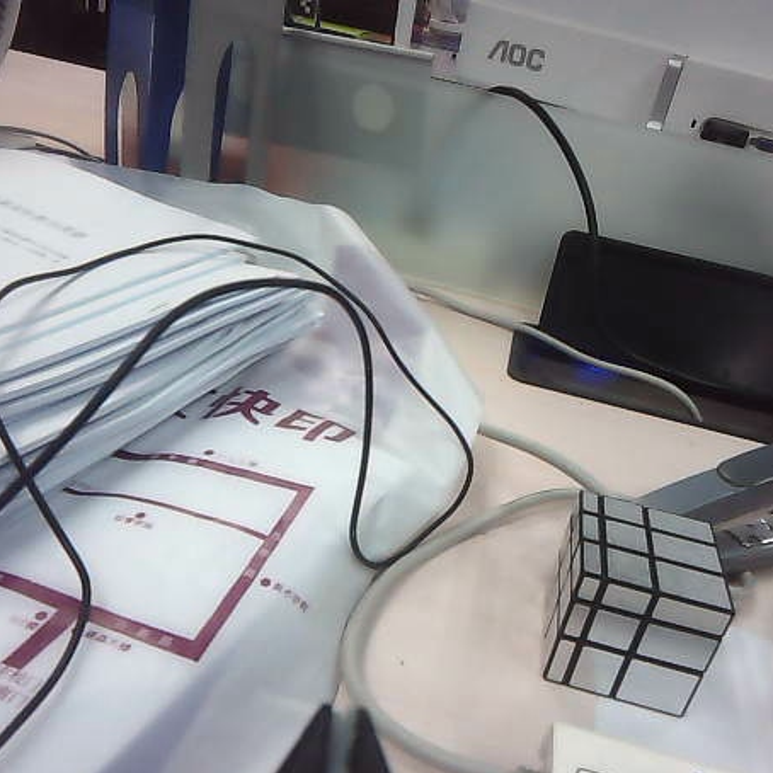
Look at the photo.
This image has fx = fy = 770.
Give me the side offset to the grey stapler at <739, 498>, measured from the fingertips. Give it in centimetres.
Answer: 16.1 cm right
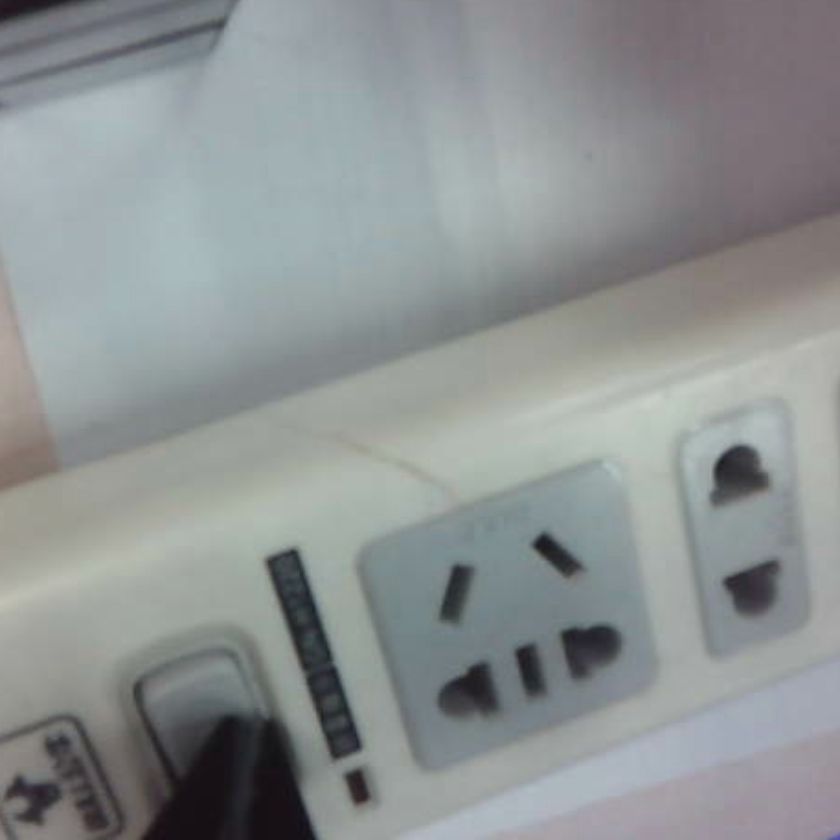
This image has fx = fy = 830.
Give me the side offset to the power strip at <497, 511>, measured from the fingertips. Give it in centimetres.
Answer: 2.9 cm right
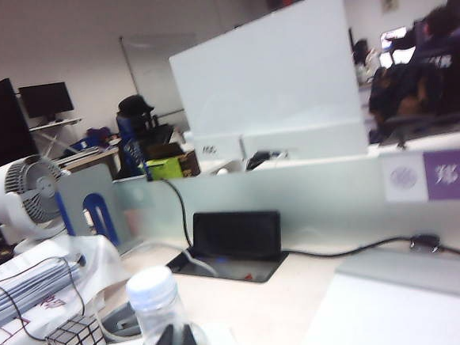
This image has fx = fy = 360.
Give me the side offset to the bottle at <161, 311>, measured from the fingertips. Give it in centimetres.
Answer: 3.5 cm left
